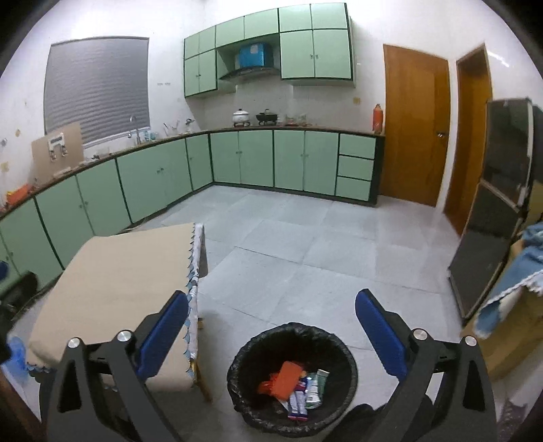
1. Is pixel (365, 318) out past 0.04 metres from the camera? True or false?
true
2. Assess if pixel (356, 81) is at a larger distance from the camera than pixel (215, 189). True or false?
false
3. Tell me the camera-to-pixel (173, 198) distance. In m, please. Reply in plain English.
In this image, the depth of pixel (173, 198) is roughly 2.24 metres.
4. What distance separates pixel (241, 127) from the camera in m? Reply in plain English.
Relative to the camera, pixel (241, 127) sits at a depth of 2.36 metres.
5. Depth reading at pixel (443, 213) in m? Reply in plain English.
Seen from the camera, pixel (443, 213) lies at a depth of 2.03 metres.
